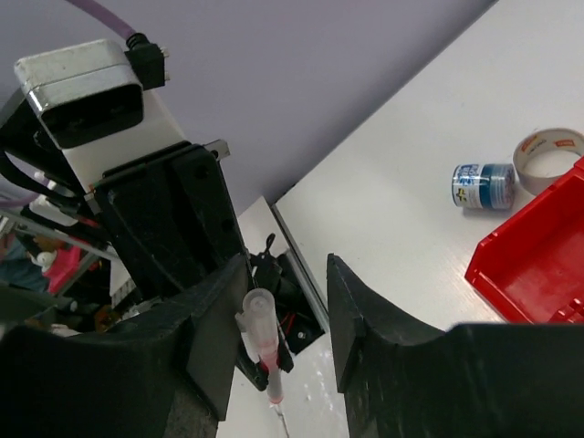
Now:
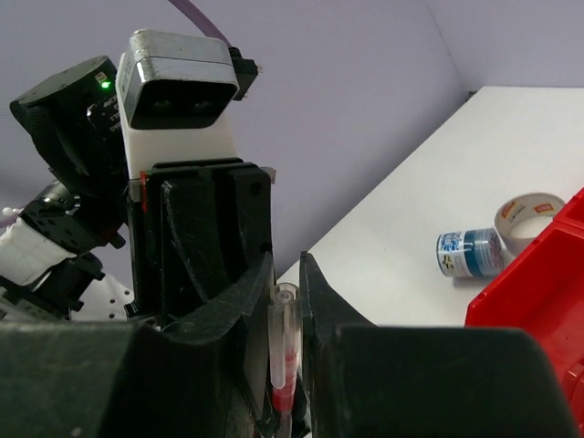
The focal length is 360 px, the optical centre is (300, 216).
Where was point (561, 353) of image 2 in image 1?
[553, 286]
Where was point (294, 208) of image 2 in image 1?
[305, 120]
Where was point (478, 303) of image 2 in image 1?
[488, 242]
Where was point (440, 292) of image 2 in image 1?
[450, 220]
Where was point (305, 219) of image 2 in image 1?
[316, 131]
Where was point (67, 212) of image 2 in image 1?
moved
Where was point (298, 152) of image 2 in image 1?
[311, 60]
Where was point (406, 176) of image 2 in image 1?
[425, 91]
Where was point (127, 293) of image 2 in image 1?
hidden
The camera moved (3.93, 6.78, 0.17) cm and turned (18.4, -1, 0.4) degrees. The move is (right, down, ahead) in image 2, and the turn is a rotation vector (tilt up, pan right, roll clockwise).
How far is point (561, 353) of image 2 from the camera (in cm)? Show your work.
In image 1: (553, 286)
Lens distortion: small
Corrected for the turn = (553, 286) rotated by (-18.4, 1, -0.4) degrees = (597, 419)
Shift in y = 419 - 353 = 66 px
Pixels from centre = 419 - 216 = 203 px
Depth = (focal length · move down - pixels from centre · move ahead) / shift = (360 · 6.78 - 203 · 0.17) / 66 = (2440.8 - 34.51) / 66 = 2406.29 / 66 = 36.5 cm
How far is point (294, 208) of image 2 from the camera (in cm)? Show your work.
In image 1: (305, 120)
Lens distortion: small
Corrected for the turn = (305, 120) rotated by (-18.4, 1, -0.4) degrees = (311, 238)
Shift in y = 238 - 208 = 30 px
Pixels from centre = 238 - 216 = 22 px
Depth = (focal length · move down - pixels from centre · move ahead) / shift = (360 · 6.78 - 22 · 0.17) / 30 = (2440.8 - 3.74) / 30 = 2437.06 / 30 = 81.2 cm
